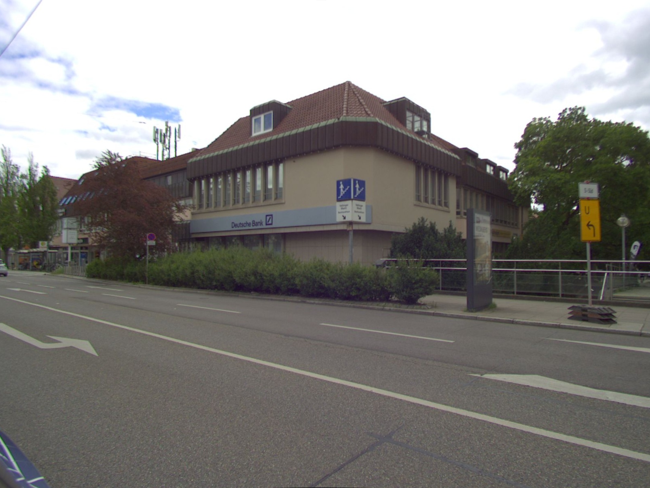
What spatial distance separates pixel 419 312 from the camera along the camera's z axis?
1051 cm

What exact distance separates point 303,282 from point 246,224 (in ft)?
40.6

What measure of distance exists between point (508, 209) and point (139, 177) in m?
34.1

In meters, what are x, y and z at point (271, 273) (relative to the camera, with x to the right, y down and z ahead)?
(-1.92, 1.05, 14.70)

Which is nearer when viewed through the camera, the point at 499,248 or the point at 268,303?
the point at 268,303

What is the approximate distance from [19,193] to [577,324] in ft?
206

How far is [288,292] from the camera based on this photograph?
567 inches

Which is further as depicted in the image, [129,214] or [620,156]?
[620,156]

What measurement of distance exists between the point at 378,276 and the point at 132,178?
21396 mm

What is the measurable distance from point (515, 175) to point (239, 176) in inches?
916

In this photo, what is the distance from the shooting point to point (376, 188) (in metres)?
20.8

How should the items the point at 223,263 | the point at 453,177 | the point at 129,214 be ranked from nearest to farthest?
1. the point at 223,263
2. the point at 129,214
3. the point at 453,177

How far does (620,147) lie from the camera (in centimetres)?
3017

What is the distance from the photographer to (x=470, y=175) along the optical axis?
3189cm

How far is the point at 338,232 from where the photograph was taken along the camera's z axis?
21566 millimetres

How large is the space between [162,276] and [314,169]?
9418 millimetres

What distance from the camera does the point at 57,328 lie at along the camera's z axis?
26.4 ft

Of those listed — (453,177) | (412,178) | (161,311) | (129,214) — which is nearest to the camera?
(161,311)

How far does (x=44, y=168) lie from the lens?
48647 mm

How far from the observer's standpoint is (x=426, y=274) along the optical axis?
11.1m

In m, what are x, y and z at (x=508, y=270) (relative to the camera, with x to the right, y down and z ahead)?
(6.40, 0.90, 14.11)

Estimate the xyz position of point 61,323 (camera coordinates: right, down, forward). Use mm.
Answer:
(-5774, 1682, 8872)

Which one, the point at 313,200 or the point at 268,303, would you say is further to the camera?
the point at 313,200
